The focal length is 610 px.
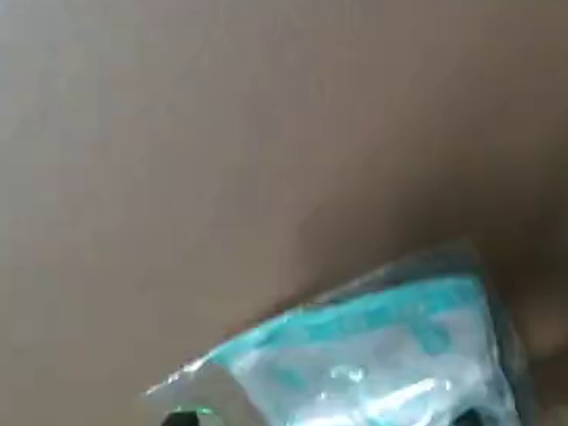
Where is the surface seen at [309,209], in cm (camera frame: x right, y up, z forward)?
(0.6, 0.1, 12.8)

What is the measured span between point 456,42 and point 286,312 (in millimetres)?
78

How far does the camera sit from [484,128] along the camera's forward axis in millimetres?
108

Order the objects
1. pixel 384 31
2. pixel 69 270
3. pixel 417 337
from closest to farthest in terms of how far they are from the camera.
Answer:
pixel 384 31, pixel 417 337, pixel 69 270

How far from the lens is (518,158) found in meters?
0.11

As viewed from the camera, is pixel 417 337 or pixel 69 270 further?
pixel 69 270

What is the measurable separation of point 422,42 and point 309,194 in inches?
1.57

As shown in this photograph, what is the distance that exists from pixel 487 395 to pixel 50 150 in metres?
0.11

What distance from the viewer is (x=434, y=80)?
103 millimetres

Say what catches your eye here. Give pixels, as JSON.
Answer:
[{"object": "clear teal-printed dressing packet", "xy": [375, 394]}]

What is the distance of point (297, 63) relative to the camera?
0.11m

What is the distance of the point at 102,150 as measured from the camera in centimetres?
12.9

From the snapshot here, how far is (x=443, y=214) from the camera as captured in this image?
12.3 centimetres

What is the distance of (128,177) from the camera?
0.13m

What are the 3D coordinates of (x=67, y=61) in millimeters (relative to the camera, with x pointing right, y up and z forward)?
(-39, 28, 116)

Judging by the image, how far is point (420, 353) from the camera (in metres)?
0.13

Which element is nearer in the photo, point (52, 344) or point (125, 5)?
point (125, 5)

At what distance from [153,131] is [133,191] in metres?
0.02
